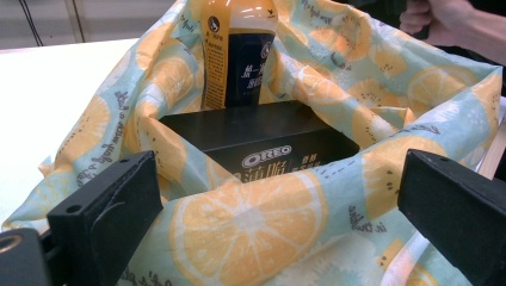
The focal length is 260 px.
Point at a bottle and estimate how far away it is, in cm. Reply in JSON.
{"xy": [238, 20], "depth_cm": 17.5}
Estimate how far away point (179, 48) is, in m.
0.178
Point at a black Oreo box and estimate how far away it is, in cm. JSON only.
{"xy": [266, 140], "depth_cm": 18.0}
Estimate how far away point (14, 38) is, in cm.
117.7
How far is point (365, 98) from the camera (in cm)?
21.5
